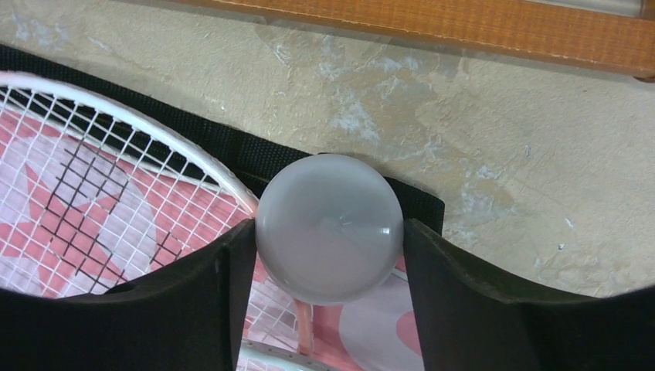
Operator: Does the round translucent white cap measure less than 9 centimeters from side to side?
[A] No
[B] Yes
Robot: B
Operator: What's the camera depth reading for the round translucent white cap?
[A] 13.4 centimeters
[B] 8.6 centimeters
[C] 5.5 centimeters
[D] 20.9 centimeters
Robot: A
